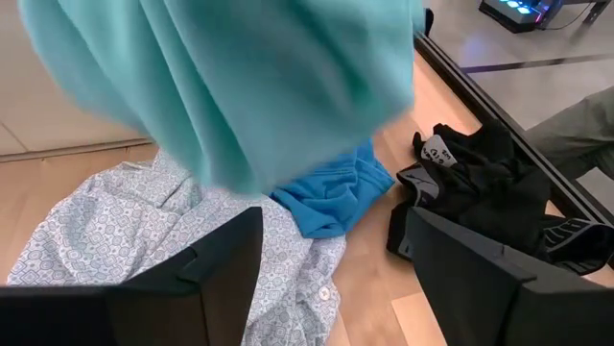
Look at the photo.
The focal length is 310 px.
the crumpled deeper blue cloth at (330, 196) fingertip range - 190 mm
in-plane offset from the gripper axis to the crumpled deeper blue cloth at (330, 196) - 14 mm right, 69 mm down
